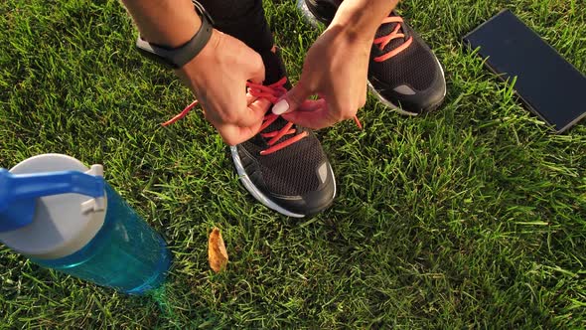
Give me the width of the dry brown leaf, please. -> 2.1cm
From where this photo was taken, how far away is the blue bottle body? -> 77.1cm
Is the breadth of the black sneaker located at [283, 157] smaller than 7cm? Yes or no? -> no
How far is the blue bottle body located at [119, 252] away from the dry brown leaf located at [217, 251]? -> 14.5cm
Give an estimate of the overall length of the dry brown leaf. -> 5.3cm
